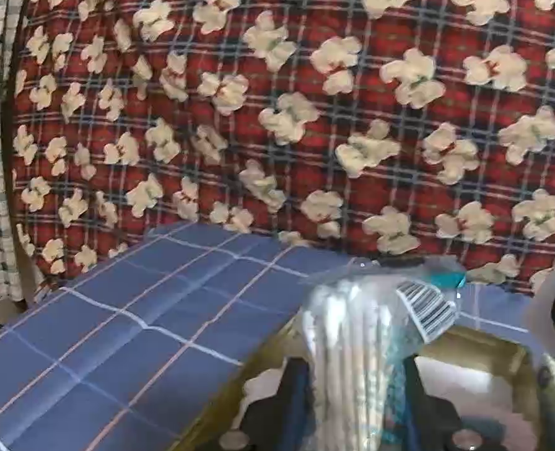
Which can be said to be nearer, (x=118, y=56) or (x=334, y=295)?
(x=334, y=295)

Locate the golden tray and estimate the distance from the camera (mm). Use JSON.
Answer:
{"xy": [520, 363], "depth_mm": 252}

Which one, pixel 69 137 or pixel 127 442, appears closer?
pixel 127 442

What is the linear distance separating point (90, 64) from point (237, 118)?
370 mm

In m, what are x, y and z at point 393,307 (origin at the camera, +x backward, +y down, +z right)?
(-0.105, 0.024, 0.034)

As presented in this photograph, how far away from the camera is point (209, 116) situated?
525mm

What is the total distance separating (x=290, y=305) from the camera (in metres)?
0.40

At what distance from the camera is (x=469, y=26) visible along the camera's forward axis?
14.24 inches

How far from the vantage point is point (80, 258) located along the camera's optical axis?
72.6 centimetres

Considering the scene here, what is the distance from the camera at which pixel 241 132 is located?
0.51 metres

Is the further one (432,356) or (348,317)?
(432,356)

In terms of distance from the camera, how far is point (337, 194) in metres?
0.50

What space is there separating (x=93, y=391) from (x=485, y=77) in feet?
1.66

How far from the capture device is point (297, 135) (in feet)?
1.59

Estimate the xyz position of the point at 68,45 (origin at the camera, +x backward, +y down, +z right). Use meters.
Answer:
(-0.603, -0.358, -0.425)

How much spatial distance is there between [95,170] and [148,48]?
26.0 cm

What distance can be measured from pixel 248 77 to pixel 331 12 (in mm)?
137

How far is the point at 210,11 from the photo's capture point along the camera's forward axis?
0.48 meters
